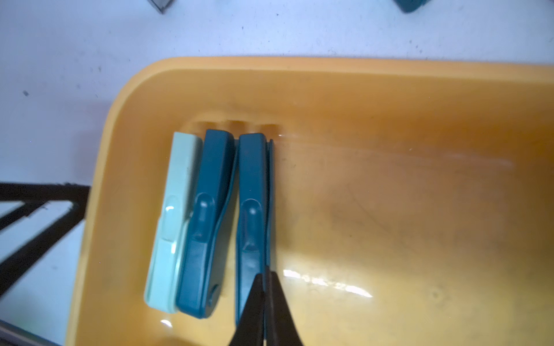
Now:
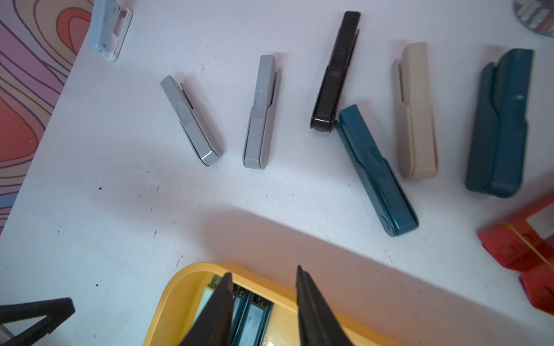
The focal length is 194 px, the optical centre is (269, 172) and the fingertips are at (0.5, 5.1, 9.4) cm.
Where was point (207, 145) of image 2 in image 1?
out of view
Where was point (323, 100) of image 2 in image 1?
out of view
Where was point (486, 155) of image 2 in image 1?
out of view
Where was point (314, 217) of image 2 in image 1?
[311, 33]
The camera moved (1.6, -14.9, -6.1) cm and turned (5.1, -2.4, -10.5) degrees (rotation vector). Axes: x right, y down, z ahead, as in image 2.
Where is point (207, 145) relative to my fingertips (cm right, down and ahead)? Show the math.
In image 1: out of view, so can't triangulate
Depth by eye ≈ 26.5 cm
Right of the camera ≈ -8.4 cm
Down from the camera ≈ -3.5 cm
From the fingertips = (right, down, depth) − fingertips = (-8.4, -3.5, 26.5) − (0.5, 5.1, 9.4) = (-8.9, -8.6, 17.1) cm
Between the fingers? no
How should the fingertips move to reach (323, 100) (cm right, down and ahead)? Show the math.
In image 1: out of view, so can't triangulate
Depth by eye ≈ 24.0 cm
Right of the camera ≈ 6.7 cm
Down from the camera ≈ -8.3 cm
From the fingertips = (right, down, depth) − fingertips = (6.7, -8.3, 24.0) − (0.5, 5.1, 9.4) = (6.2, -13.4, 14.6) cm
Between the fingers? no
